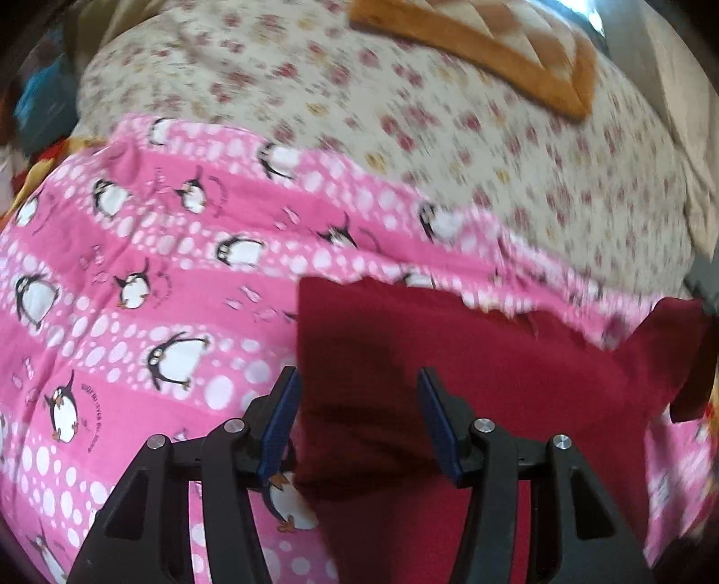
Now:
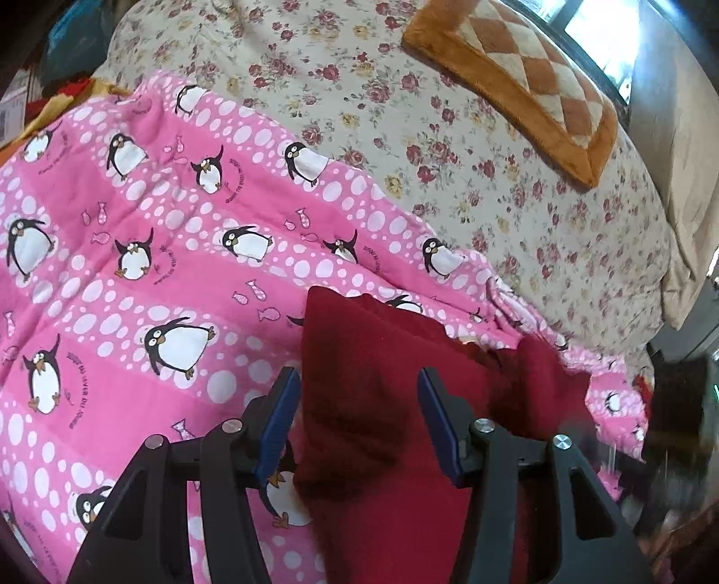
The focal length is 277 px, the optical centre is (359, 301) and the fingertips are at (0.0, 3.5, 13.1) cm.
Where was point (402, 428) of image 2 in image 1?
[411, 414]
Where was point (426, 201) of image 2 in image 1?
[413, 169]
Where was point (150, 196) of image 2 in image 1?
[139, 229]
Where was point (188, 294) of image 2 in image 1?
[185, 310]
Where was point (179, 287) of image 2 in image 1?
[177, 306]
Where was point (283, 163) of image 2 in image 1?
[259, 166]
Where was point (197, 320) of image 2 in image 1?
[193, 333]
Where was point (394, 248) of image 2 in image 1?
[390, 224]
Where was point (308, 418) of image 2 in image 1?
[307, 416]
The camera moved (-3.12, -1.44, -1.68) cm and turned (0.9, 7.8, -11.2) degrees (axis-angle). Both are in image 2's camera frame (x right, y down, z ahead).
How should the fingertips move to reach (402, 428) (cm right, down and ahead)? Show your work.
Same point in image 1: (411, 414)
Lens distortion: small
Without the rotation = (411, 414) rotated by (-0.9, -7.8, 11.2) degrees = (350, 422)
Shift in x = 350 - 402 = -52 px
Pixels from centre = 350 - 359 = -9 px
Depth = (focal length · move right - pixels from centre · move ahead) / shift = (277 · (-3.12) - (-9) · (-1.68)) / (-52) = (-864.24 - 15.12) / (-52) = -879.36 / (-52) = 16.9 cm
Right of the camera ≈ 2.9 cm
Down from the camera ≈ 8.5 cm
From the fingertips = (right, down, depth) - fingertips = (2.9, 8.5, 16.9) - (0.0, 3.5, 13.1) = (2.9, 5.0, 3.8) cm
If I closed now, would that point be between the fingertips? no
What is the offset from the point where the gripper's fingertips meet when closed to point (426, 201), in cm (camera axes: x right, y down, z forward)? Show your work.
Same point in image 1: (413, 169)
Lens distortion: too large to triangulate
Depth ≈ 31.8 cm
Right of the camera ≈ 8.2 cm
Down from the camera ≈ -12.3 cm
From the fingertips = (right, down, depth) - fingertips = (8.2, -12.3, 31.8) - (0.0, 3.5, 13.1) = (8.2, -15.8, 18.7) cm
If I closed now, would that point be between the fingertips? no
